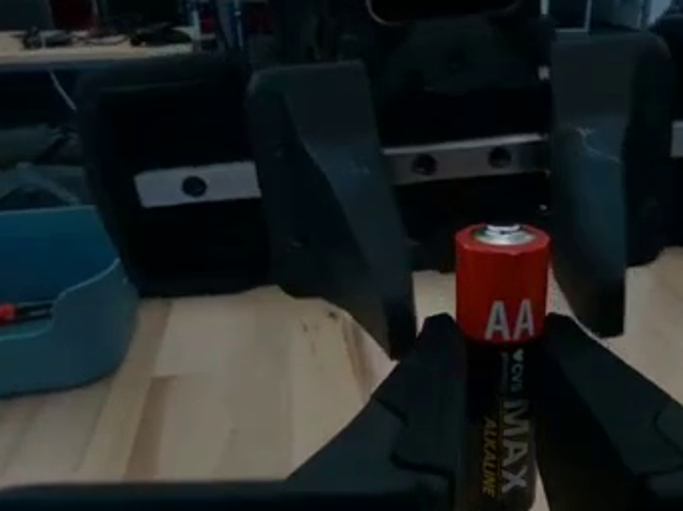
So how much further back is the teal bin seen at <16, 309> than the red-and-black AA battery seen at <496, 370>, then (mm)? 439
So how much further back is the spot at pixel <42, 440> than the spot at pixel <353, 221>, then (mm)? 293
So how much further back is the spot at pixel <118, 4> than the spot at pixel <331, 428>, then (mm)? 2699
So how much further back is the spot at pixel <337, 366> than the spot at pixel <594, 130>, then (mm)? 317
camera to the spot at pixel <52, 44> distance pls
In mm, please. 2598
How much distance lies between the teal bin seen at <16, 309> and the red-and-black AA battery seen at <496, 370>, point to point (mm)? 514
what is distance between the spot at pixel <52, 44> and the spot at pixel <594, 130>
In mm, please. 2821
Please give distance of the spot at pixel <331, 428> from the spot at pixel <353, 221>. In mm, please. 302
